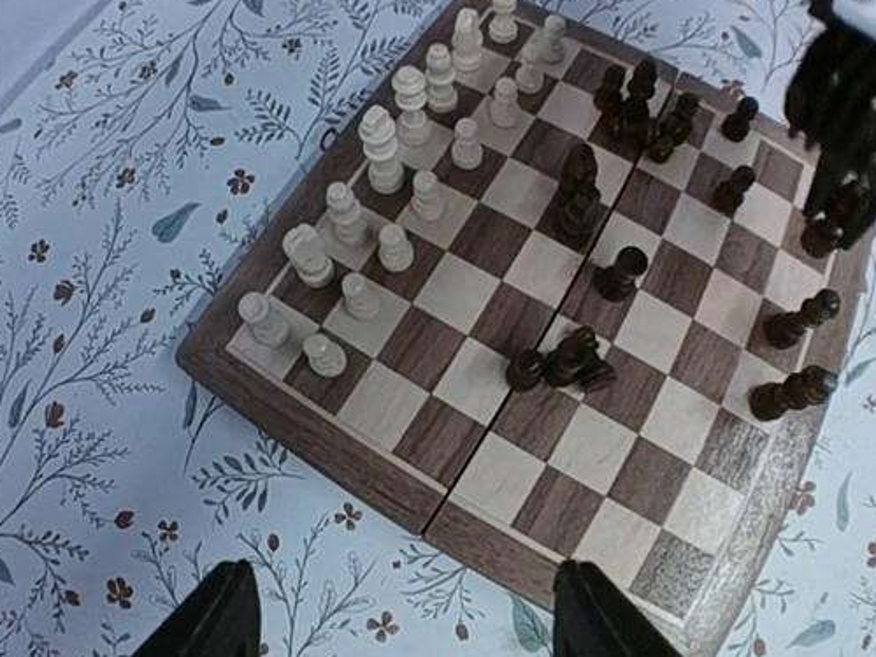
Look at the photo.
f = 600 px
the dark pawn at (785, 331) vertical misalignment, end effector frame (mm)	down by 33
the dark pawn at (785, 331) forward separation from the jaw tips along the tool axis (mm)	145
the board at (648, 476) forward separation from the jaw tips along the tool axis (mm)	114
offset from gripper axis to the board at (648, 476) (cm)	right by 10.4; down by 8.6
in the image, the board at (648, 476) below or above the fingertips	above
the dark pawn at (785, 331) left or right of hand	right
